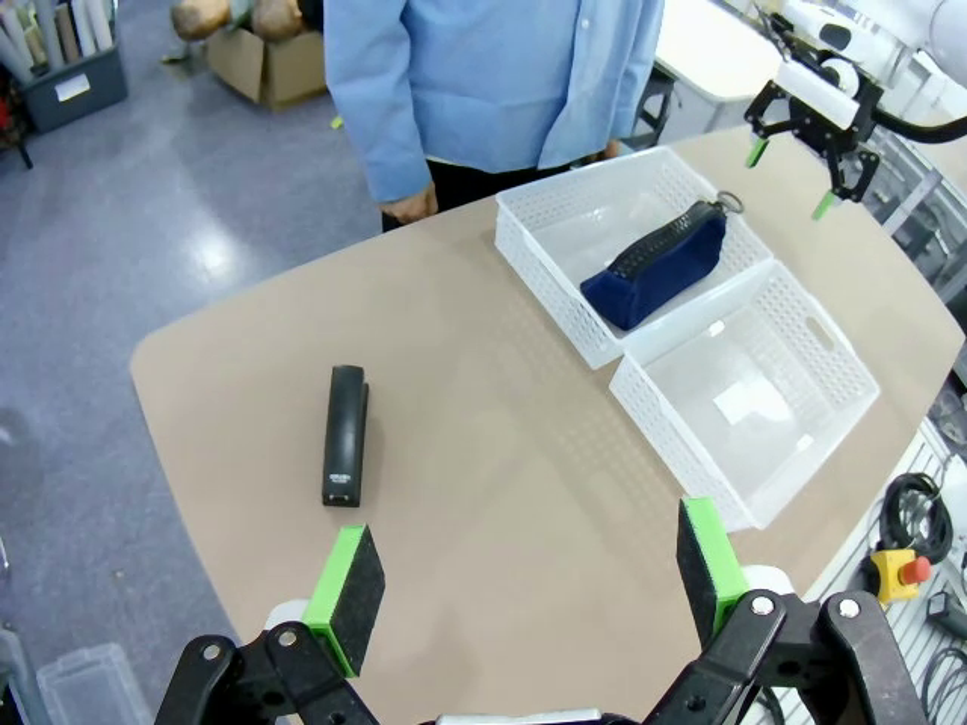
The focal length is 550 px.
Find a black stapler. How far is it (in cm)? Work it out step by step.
Position in the image: (345, 435)
Edge pixels: (339, 506), (350, 366)
Apparent span = sqrt((350 - 339)^2 + (506 - 366)^2) = 140 px
True span: about 11.8 cm
Distance = focal length * true span / apparent span = 550 * 11.8 / 140 = 46.4 cm
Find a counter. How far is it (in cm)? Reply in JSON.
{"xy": [514, 500], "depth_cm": 48.7}
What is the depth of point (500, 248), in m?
0.615
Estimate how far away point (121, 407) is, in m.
1.338
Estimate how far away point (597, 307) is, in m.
0.599
